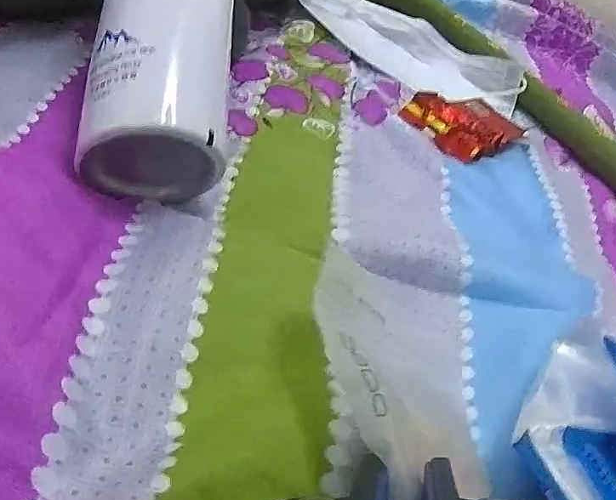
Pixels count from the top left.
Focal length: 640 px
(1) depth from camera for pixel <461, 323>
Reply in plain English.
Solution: It's 24 cm away.
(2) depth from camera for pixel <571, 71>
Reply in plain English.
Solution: It's 58 cm away.
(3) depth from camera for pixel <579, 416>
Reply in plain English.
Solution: It's 19 cm away.
